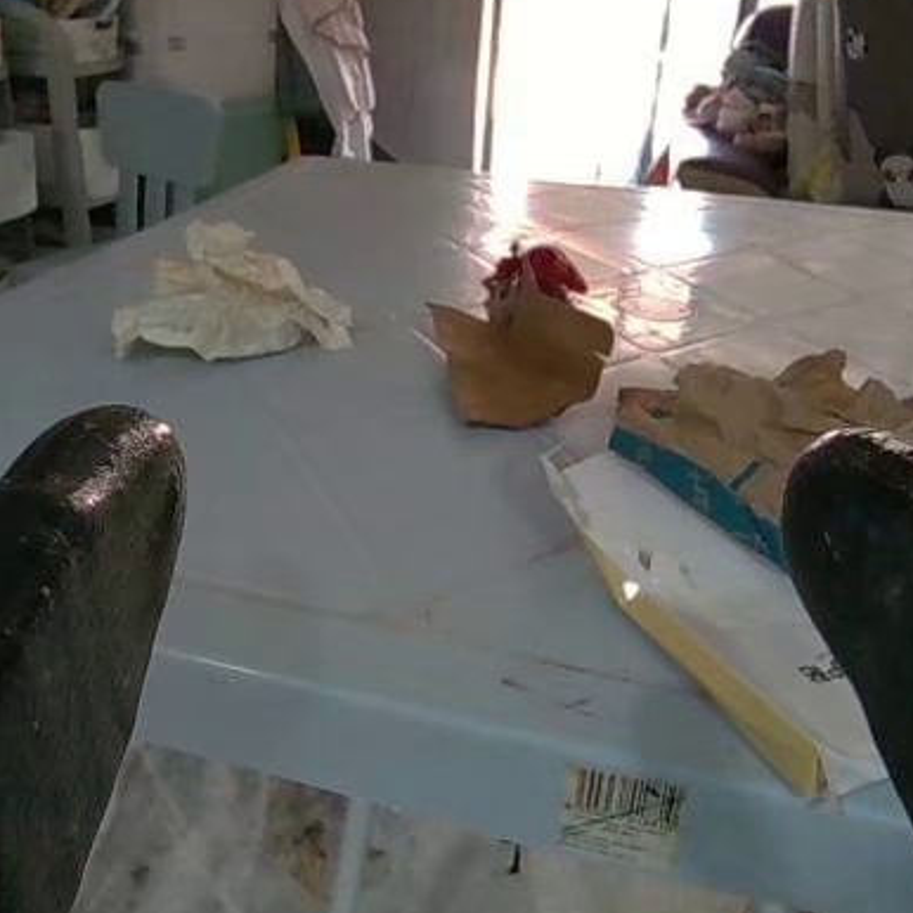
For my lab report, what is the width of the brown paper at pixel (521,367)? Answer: 81 mm
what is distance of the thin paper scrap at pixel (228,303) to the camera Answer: 515 mm
